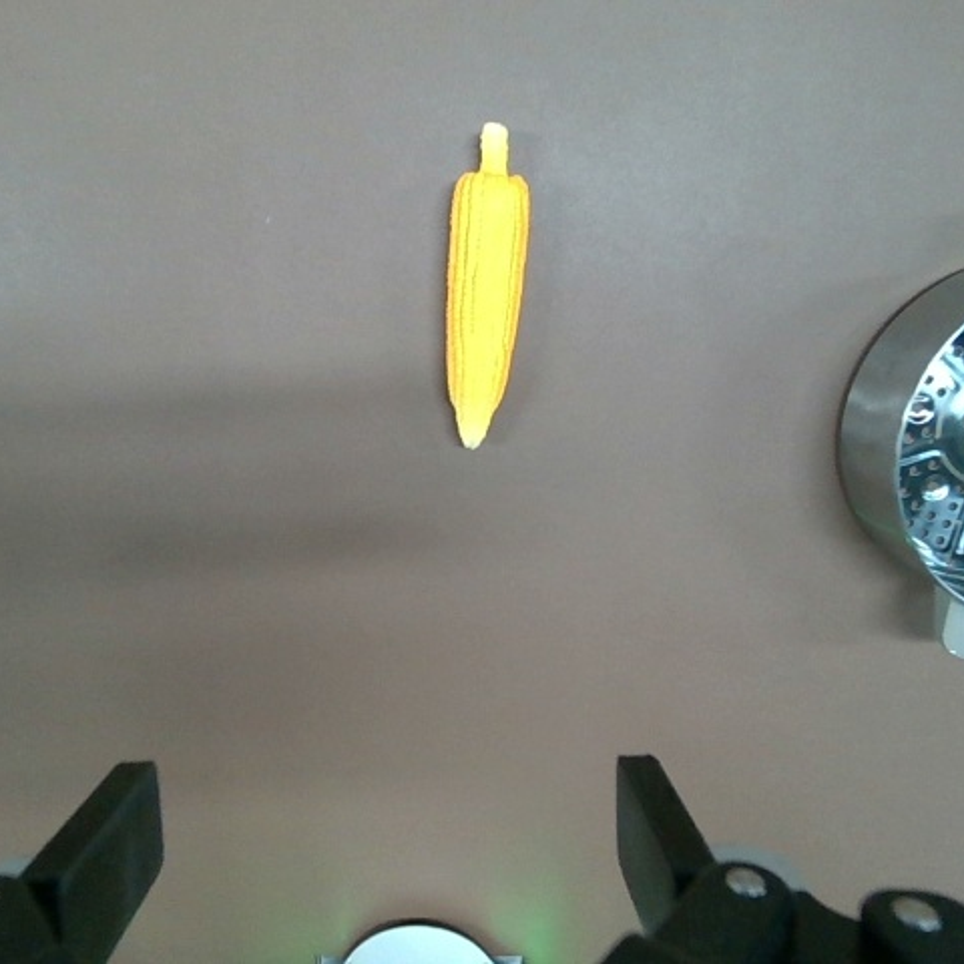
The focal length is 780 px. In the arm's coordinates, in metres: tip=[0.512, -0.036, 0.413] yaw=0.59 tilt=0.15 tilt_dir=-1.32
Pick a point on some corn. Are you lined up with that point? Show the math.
Corn: pixel (493, 201)
Going straight down, the gripper lands at: (449, 423)
Error right in the picture ≈ 0.029 m
Error up in the picture ≈ 0.148 m
Picture right, in the arm's axes = (cos(yaw), sin(yaw)) = (cos(0.59), sin(0.59)) = (0.831, 0.556)
Picture up, in the arm's axes = (-sin(yaw), cos(yaw)) = (-0.556, 0.831)
Move = error right × picture right + error up × picture up = 0.029 × (0.831, 0.556) + 0.148 × (-0.556, 0.831) = (-0.058, 0.139) m
Target = tip + move = (0.512, -0.036) + (-0.058, 0.139) = (0.454, 0.103) m
Length of the move = √((-0.058)² + 0.139²) = 0.151 m
Lined up (within 0.02 m)? 0.151 ≥ 0.02, so no
